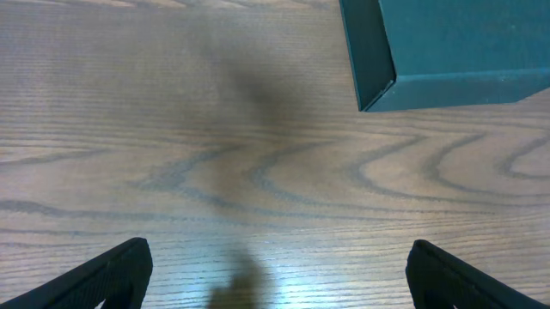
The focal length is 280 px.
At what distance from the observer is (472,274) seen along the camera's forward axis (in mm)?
67

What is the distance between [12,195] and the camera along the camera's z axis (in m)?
0.28

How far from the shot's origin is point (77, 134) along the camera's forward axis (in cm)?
29.7

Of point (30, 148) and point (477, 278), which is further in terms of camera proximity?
point (30, 148)

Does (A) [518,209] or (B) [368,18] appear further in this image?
(A) [518,209]

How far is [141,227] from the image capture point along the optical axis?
0.929 ft

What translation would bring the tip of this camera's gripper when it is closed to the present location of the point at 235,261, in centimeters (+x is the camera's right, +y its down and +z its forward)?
(-4.2, 7.5, 18.9)

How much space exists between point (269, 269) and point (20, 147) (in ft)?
0.95

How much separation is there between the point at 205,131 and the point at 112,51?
0.482 ft

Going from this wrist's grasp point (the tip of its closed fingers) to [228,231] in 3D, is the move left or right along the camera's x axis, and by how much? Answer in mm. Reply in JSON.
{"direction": "left", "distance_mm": 50}

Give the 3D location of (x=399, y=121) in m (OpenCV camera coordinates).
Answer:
(0.147, -0.041, 0.336)

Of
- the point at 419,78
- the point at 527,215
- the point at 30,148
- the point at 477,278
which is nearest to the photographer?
the point at 477,278

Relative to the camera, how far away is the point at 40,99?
301 mm

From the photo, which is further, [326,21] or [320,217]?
[326,21]

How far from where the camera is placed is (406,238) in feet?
1.00

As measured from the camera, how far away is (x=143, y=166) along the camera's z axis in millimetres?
296

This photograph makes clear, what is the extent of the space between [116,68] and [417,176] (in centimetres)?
36.8

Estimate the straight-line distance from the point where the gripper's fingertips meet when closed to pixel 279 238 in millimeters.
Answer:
206

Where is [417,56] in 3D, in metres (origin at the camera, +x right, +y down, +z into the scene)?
(0.128, -0.091, 0.254)

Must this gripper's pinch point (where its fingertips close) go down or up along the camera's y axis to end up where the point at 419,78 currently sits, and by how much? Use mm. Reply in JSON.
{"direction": "up", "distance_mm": 103}

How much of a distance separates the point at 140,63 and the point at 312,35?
20.9 cm

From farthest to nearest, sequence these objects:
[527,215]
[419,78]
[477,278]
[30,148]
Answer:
[527,215] → [30,148] → [419,78] → [477,278]

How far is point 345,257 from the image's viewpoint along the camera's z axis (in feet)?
0.97

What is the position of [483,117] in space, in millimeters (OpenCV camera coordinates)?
(261, -48, 349)

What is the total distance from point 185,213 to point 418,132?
0.28m

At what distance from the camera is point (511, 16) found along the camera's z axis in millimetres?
272

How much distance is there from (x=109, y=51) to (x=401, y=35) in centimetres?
31.6
